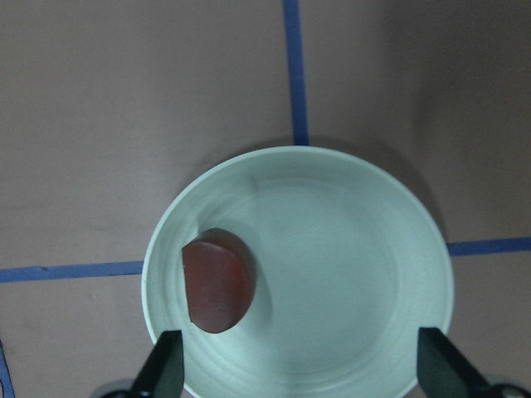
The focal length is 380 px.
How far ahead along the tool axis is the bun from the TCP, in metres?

0.064

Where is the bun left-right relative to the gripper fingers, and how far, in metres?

left by 0.042

